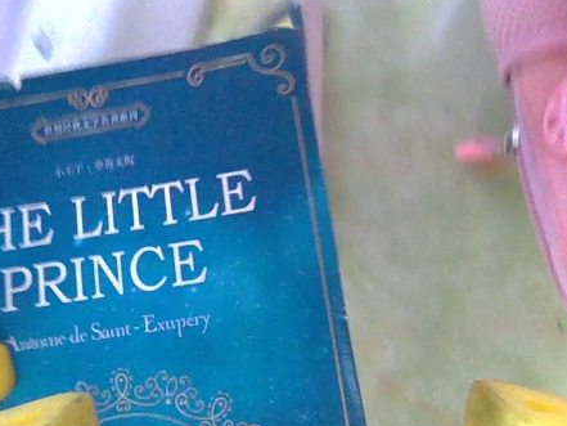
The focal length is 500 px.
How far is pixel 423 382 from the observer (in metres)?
0.232

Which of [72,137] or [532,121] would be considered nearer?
[72,137]

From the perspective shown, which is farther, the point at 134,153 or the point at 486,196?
the point at 486,196

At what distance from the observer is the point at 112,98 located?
159 mm

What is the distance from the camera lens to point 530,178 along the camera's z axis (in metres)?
0.190

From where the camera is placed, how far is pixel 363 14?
0.311 metres

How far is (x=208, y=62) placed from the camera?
15.9 centimetres

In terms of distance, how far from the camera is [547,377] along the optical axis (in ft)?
0.648

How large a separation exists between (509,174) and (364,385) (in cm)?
12.3

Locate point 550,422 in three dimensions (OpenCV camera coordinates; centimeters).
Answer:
(3.9, 3.0, 7.3)

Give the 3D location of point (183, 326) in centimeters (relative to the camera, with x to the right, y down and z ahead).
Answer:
(-2.9, 3.3, 14.4)

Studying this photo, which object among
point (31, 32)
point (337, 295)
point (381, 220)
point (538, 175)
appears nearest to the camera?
point (337, 295)

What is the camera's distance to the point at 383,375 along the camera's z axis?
24.7cm

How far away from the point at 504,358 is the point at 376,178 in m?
0.112

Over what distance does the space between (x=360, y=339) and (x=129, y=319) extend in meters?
0.147

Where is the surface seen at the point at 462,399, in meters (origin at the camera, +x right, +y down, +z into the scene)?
(0.078, 0.081, 0.218)

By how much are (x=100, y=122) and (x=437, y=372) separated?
0.585 ft

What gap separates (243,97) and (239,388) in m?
0.086

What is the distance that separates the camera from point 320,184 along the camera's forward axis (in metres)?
0.148

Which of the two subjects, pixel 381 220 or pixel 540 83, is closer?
pixel 540 83

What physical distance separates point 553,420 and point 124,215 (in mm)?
122

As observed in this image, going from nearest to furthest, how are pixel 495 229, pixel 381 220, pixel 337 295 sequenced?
pixel 337 295
pixel 495 229
pixel 381 220

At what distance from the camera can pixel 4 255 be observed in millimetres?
152
